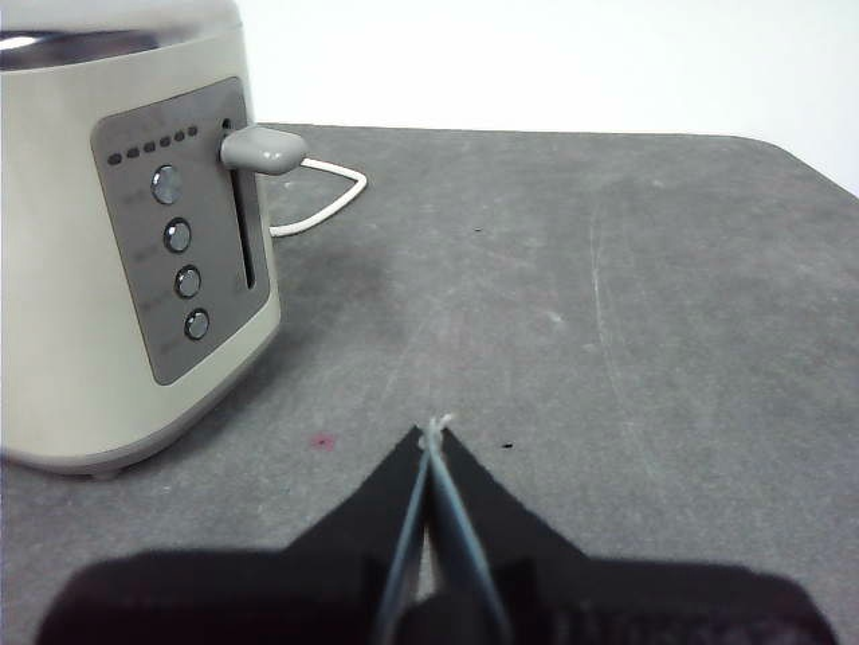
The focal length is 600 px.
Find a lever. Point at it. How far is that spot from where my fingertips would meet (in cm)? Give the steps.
Where the fingertips would meet: pixel (439, 437), depth ~ 13.4 cm
Lever: pixel (255, 148), depth ~ 24.2 cm
Forward = object depth - fingertip depth = 24.2 - 13.4 = 10.8 cm
Right of the fingertips ~ -7.3 cm
Down from the fingertips ~ -9.5 cm
Total distance = sqrt(forward**2 + right**2 + down**2) = sqrt(10.8**2 + (-7.3)**2 + (-9.5)**2) = 16.1 cm
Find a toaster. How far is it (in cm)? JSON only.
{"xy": [141, 303], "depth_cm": 22.6}
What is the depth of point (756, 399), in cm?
32.2
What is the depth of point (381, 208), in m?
0.52
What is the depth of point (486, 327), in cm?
37.2
